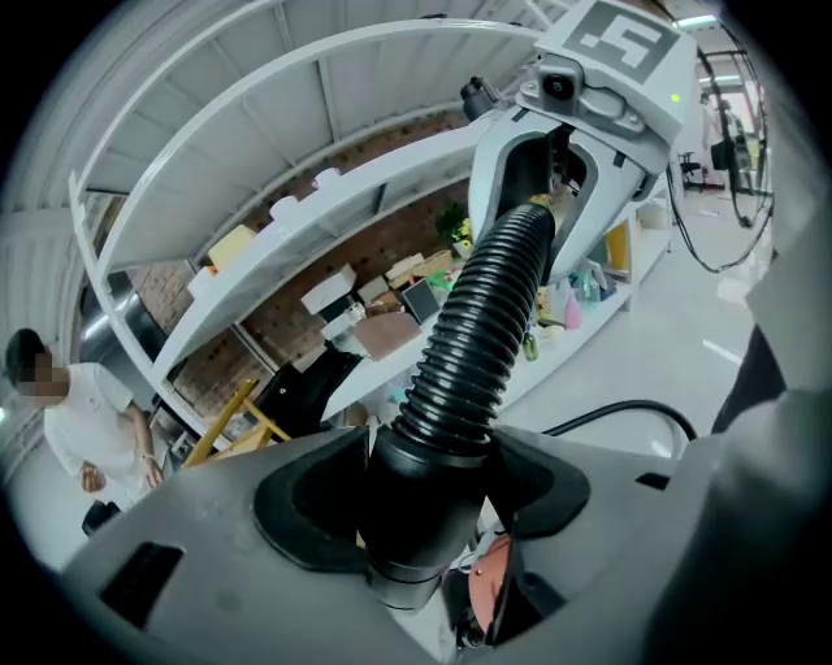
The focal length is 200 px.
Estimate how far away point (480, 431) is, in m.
0.083
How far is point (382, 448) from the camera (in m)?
0.085
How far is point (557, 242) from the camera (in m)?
0.099
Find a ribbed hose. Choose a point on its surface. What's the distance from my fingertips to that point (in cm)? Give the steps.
Where the fingertips would meet: at (434, 423), depth ≈ 11.0 cm
Ribbed hose: at (475, 340), depth ≈ 8.7 cm
Ahead = object depth − fingertip depth = 8.7 − 11.0 = -2.3 cm
Right of the fingertips ≈ 1.6 cm
Down from the fingertips ≈ -5.0 cm
Distance = √(ahead² + right² + down²) = √((-2.3)² + 1.6² + (-5.0)²) = 5.7 cm
